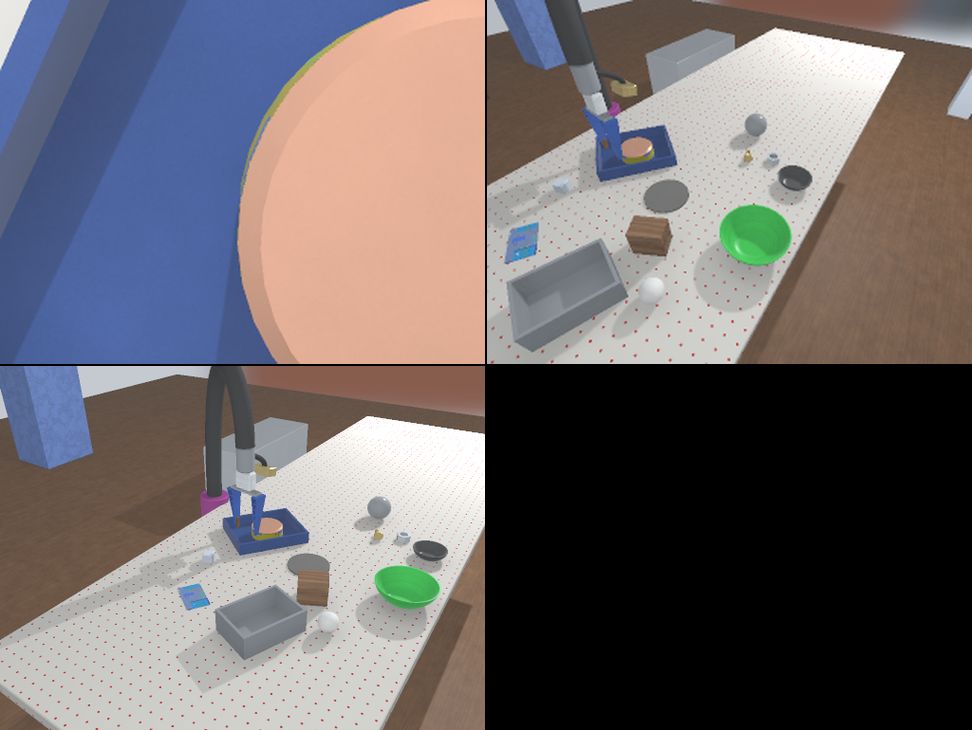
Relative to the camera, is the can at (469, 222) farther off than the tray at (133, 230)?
No

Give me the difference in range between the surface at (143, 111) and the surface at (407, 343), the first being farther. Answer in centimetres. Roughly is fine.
3 centimeters

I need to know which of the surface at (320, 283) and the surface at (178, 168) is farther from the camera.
The surface at (178, 168)

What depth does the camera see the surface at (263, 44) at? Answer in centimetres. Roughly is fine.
15 centimeters

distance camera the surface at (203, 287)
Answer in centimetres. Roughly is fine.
16 centimeters

